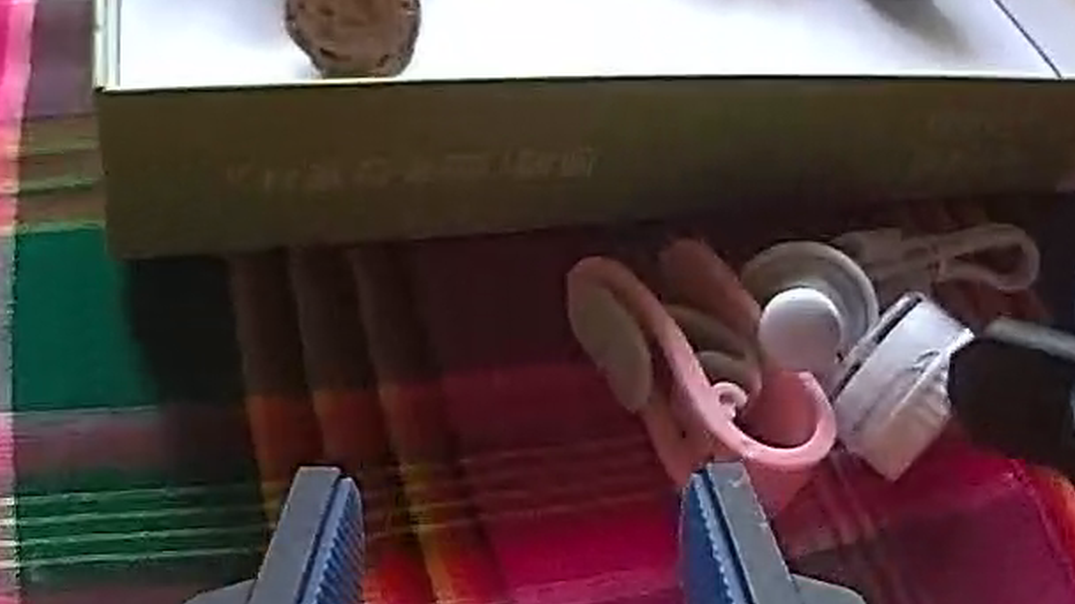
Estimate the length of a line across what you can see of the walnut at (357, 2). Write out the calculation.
Physical span: about 2.4 cm
Edge pixels: (287, 2), (419, 2)
Span in the image = 419 - 287 = 132 px
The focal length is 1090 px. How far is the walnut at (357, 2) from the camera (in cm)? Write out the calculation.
Distance from the camera = focal length * physical span / span in the image = 1090 * 2.4 / 132 = 19.8 cm
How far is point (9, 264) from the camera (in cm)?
16.8
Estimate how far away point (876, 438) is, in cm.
15.3
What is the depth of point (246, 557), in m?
0.142
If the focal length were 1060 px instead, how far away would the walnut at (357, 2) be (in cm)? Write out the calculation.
Distance from the camera = focal length * physical span / span in the image = 1060 * 2.4 / 132 = 19.3 cm
